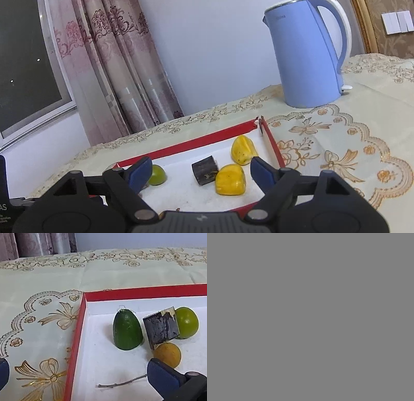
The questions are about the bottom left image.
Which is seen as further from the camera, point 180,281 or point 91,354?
point 180,281

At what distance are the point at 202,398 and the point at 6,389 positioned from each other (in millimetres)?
185

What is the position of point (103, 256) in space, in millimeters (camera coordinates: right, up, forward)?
(2, 149, 524)

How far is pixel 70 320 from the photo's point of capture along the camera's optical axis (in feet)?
0.993

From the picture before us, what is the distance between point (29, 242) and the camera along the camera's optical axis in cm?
83.6

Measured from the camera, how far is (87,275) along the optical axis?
0.424 m

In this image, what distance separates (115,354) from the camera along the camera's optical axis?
0.235 meters

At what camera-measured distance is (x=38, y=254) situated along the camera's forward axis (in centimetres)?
86.5

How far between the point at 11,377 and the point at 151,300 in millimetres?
204

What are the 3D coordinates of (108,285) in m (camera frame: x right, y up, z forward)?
(0.009, 0.054, 0.384)

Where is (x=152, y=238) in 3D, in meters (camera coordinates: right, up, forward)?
(0.275, 0.425, 1.126)

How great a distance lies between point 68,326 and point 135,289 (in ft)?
0.335

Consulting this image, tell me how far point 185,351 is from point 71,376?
127mm

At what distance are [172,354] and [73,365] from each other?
93 mm

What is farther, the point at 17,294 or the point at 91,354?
the point at 17,294

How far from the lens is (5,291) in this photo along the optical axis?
39.5 cm

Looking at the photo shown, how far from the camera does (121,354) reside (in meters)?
0.235

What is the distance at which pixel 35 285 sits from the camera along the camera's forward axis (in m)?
0.406

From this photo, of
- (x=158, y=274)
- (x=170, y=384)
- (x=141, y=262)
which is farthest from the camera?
(x=141, y=262)

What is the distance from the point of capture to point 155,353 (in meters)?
0.207

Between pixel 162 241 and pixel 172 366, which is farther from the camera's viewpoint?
pixel 162 241

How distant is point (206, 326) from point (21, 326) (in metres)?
0.252

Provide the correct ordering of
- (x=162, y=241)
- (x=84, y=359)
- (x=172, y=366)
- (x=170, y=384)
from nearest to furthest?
(x=170, y=384) < (x=172, y=366) < (x=84, y=359) < (x=162, y=241)
